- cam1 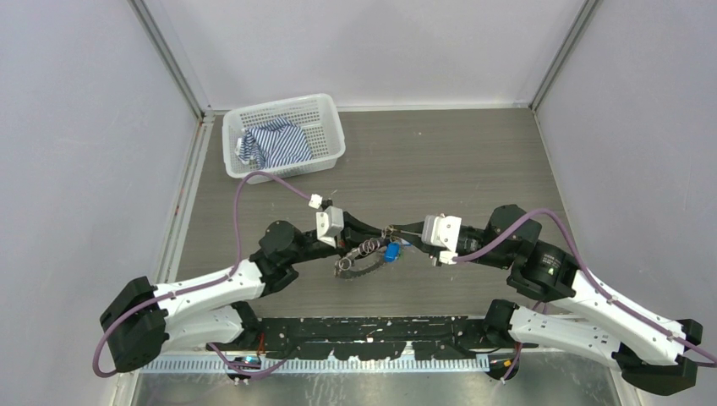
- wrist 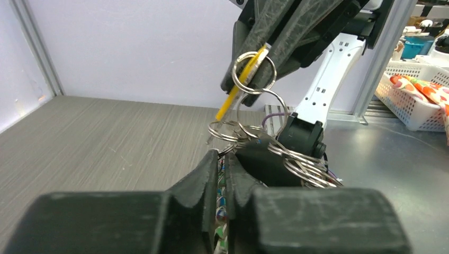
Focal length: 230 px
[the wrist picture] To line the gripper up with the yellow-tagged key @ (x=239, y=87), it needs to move 0.01 m to the right.
